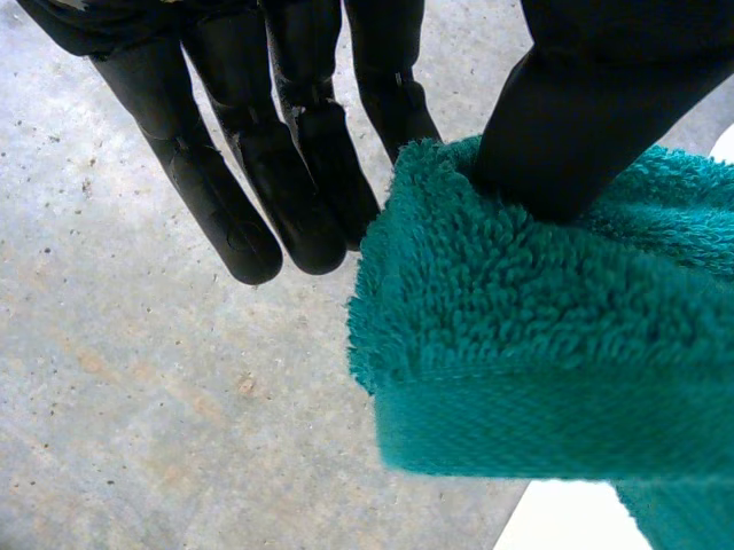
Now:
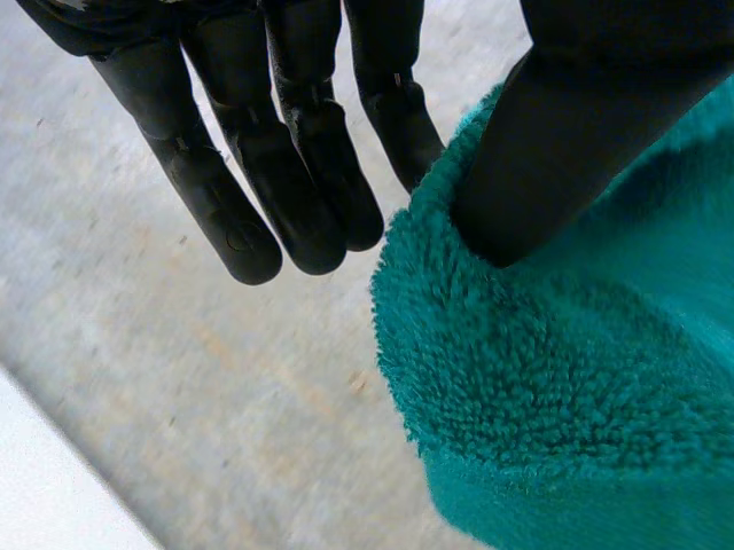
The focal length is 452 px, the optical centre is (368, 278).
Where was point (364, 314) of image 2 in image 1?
[252, 314]
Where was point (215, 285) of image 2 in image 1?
[87, 297]
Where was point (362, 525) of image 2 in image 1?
[259, 523]
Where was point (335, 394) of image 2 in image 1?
[224, 398]
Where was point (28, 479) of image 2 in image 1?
out of view
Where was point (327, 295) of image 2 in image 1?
[210, 300]
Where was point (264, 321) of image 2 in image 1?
[144, 330]
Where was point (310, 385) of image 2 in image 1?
[197, 391]
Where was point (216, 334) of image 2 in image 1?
[91, 348]
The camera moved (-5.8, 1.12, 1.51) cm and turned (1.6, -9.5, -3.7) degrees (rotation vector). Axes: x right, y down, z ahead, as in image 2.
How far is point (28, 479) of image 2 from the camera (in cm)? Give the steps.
In image 1: out of view, so can't triangulate
Depth by eye ≈ 56.5 cm
